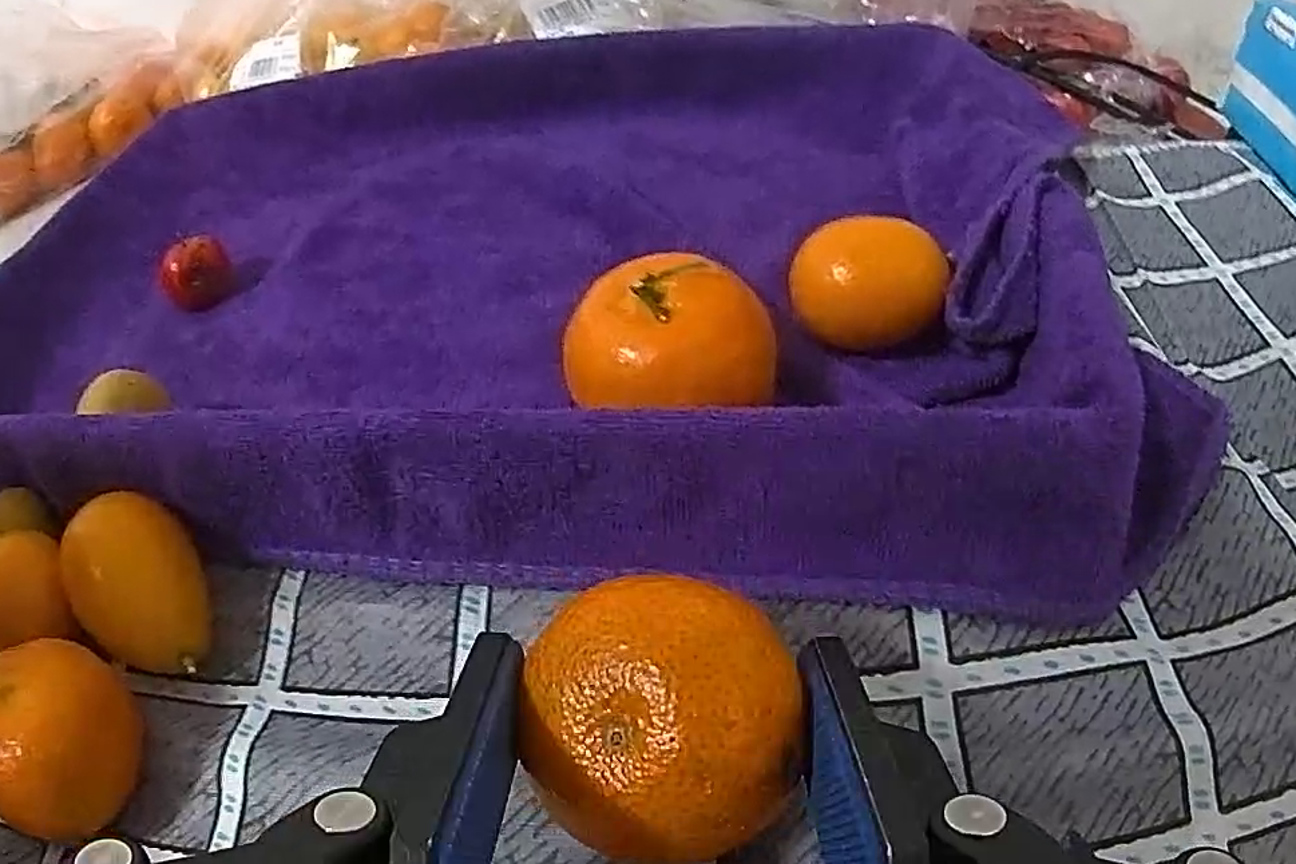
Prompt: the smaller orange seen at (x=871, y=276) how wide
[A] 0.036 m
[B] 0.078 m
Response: A

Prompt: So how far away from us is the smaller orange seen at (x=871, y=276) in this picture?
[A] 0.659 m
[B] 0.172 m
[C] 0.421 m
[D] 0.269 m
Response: B

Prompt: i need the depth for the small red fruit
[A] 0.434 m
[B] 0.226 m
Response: B

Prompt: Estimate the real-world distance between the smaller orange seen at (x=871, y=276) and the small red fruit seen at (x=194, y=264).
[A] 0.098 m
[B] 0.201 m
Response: B

